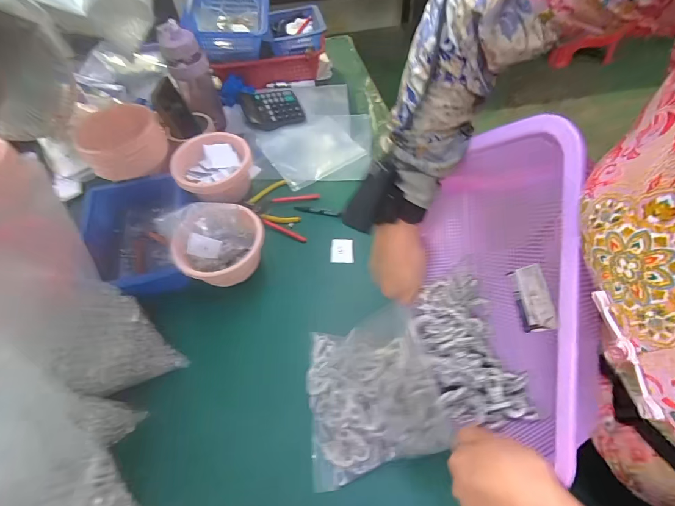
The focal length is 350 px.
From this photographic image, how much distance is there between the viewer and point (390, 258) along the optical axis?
15.97 inches

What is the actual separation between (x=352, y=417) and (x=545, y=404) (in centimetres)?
22.8

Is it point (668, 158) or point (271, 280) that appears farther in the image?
point (271, 280)

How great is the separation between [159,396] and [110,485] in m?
0.13

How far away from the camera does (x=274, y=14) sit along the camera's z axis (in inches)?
41.44

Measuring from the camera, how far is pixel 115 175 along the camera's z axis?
715 millimetres

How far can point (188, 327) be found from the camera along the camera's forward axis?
0.61 m

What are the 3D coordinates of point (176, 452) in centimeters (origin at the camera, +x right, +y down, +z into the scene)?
(-24.1, 29.7, 52.8)

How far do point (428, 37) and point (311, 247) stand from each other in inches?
17.52

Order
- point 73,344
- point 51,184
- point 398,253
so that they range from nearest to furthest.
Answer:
1. point 398,253
2. point 73,344
3. point 51,184

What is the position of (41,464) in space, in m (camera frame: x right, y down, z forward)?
(-0.357, 0.255, 0.427)

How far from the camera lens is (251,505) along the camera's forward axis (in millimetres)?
506

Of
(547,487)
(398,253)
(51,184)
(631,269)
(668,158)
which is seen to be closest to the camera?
(668,158)

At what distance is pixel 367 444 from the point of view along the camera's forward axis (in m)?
0.47

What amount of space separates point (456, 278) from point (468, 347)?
8.7 cm

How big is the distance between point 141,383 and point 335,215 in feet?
1.48

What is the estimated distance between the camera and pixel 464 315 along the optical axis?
0.42 m

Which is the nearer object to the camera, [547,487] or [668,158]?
[668,158]

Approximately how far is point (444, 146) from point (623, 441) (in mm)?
312

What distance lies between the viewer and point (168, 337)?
592 mm

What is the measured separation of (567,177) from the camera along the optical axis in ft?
0.85

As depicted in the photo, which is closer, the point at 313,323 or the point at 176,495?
the point at 176,495

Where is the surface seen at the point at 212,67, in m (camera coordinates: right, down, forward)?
(-0.327, -0.484, 0.923)
